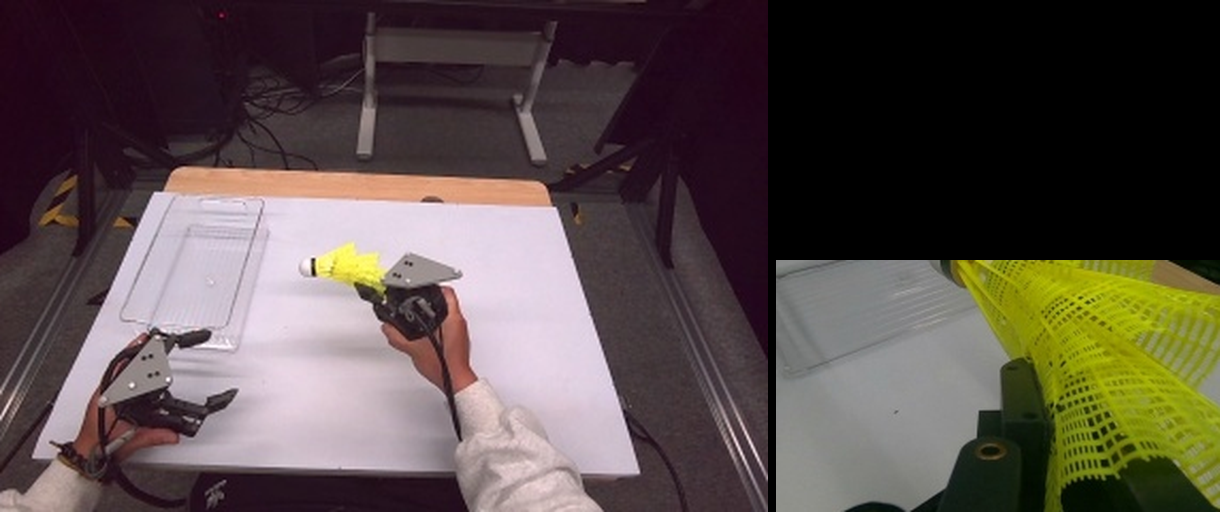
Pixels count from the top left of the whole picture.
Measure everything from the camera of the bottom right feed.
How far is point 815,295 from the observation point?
242 mm

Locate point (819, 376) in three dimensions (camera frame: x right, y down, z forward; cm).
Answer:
(-12.7, -0.7, 27.3)

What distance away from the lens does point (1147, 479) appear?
0.209 feet

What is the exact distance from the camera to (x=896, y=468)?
0.225 metres

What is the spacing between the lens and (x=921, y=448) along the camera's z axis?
0.236 m

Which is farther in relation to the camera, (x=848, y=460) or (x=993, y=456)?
(x=848, y=460)

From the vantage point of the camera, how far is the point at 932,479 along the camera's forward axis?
0.222 metres

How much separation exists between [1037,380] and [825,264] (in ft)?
0.639

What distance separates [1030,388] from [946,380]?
0.193 meters

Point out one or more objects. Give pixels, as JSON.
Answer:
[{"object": "clear plastic tray", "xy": [855, 286]}, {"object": "skirt", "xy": [1126, 356]}]

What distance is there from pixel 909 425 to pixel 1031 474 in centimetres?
17.9

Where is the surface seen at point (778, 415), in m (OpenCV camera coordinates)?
(-0.141, 0.018, 0.248)

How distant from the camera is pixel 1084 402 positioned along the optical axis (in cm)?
8.0

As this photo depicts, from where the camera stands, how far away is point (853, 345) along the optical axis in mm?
294

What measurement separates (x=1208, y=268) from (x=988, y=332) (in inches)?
72.04

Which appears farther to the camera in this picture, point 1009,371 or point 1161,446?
point 1009,371

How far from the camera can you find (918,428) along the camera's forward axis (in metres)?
0.245

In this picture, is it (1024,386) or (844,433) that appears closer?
(1024,386)
